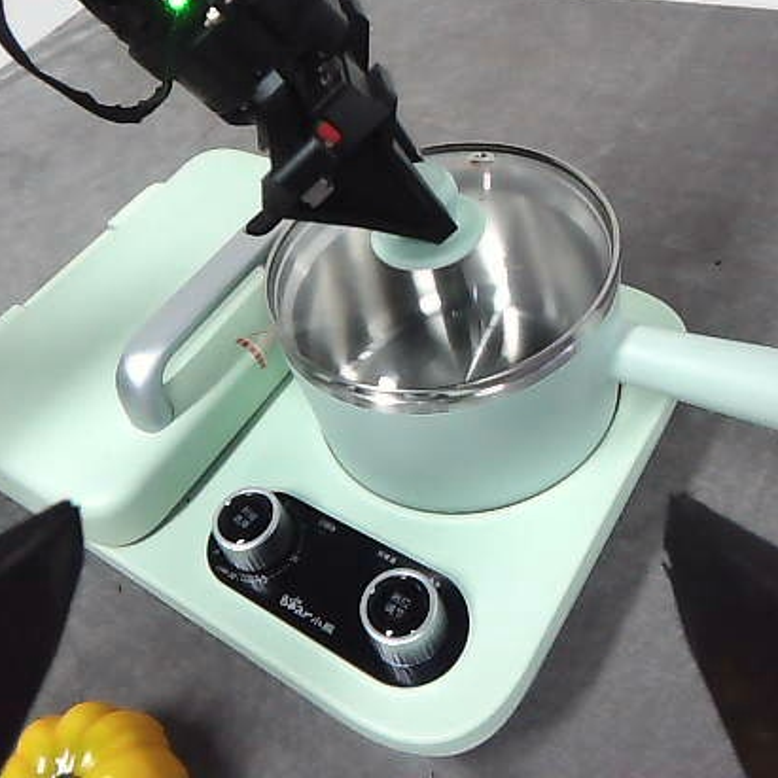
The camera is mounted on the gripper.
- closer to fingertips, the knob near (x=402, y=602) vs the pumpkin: knob
